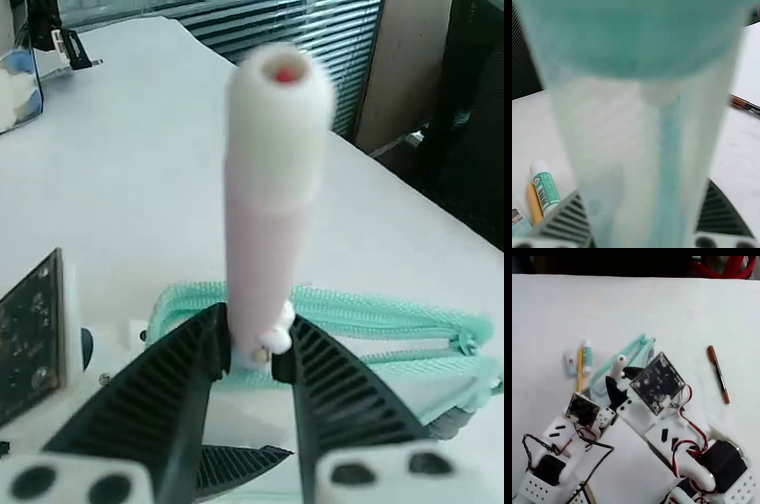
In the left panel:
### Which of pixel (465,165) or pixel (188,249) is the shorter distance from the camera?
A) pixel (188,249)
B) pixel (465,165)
A) pixel (188,249)

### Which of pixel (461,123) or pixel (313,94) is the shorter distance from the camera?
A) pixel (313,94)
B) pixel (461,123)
A) pixel (313,94)

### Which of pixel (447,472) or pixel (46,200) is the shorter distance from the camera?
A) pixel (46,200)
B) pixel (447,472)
B) pixel (447,472)

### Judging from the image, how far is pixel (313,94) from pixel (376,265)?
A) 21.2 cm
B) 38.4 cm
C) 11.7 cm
B) 38.4 cm

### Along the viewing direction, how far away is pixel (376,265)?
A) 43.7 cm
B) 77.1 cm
A) 43.7 cm

